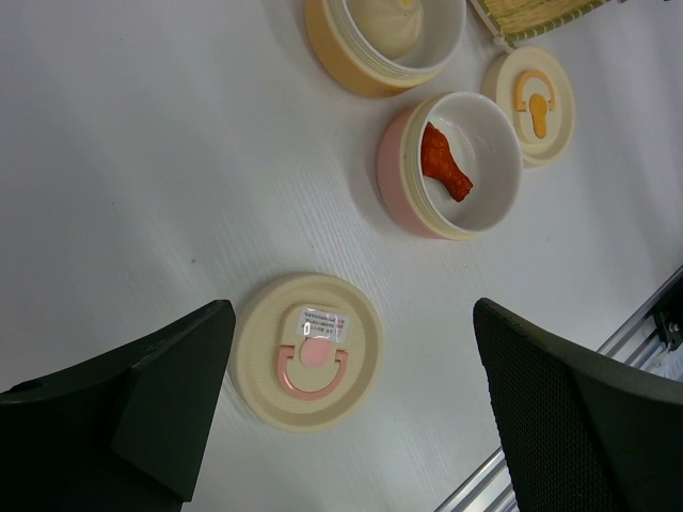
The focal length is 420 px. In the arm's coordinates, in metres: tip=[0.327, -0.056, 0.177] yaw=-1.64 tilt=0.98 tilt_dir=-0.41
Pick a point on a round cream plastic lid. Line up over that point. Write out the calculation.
Round cream plastic lid: at (302, 383)
Spot straight below the gripper: (248, 290)
Gap right in the picture ~ 0.037 m
Gap up in the picture ~ -0.067 m
Picture right, in the arm's axes = (cos(yaw), sin(yaw)) = (cos(-1.64), sin(-1.64)) = (-0.069, -0.998)
Picture up, in the arm's axes = (-sin(yaw), cos(yaw)) = (0.998, -0.069)
Move = gap right * picture right + gap up * picture up = 0.037 * (-0.069, -0.998) + (-0.067) * (0.998, -0.069) = (-0.069, -0.032) m
Goal = tip + move = (0.327, -0.056) + (-0.069, -0.032) = (0.258, -0.088) m
Distance to move = sqrt((-0.069)**2 + (-0.032)**2) = 0.076 m
Lined up before the move (within 0.02 m)? 0.076 >= 0.02, so no
